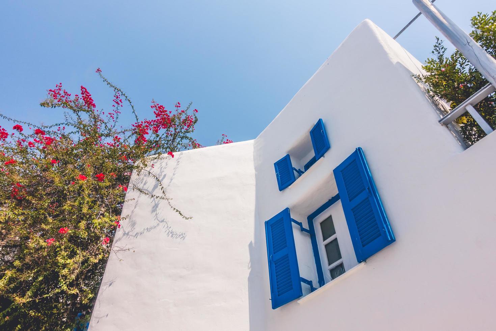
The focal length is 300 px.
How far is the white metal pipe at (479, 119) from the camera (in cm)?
294.7
